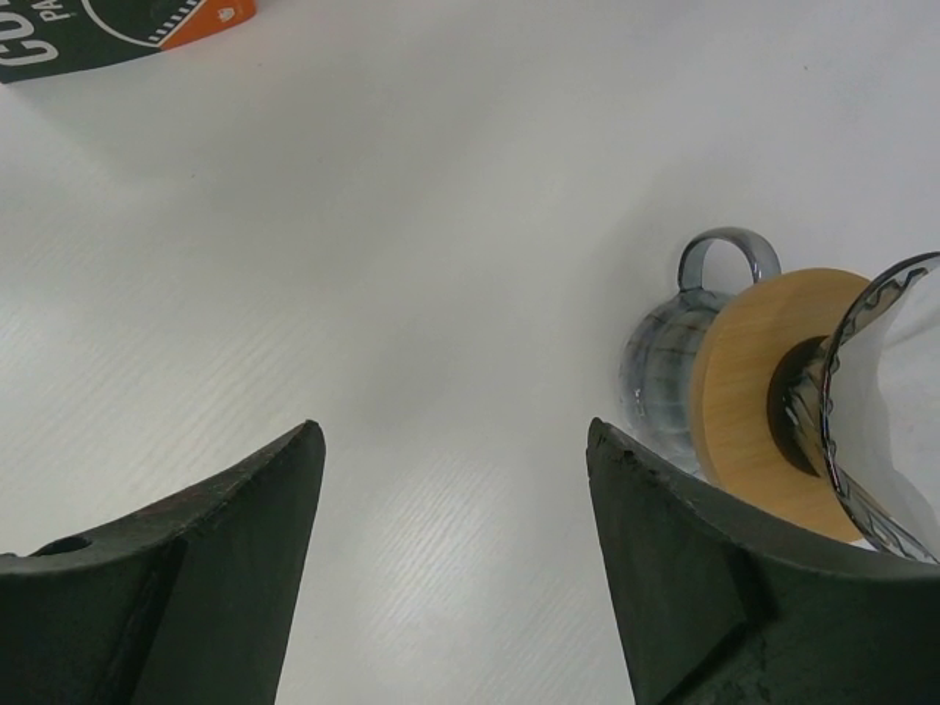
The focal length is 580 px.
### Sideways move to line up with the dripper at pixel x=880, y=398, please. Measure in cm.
Right by 12.5 centimeters.

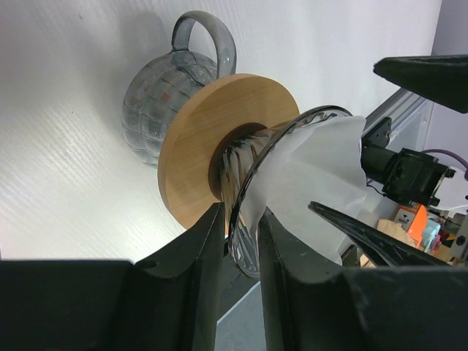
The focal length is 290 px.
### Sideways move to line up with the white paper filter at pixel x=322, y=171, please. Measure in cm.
Right by 4.7 centimeters.

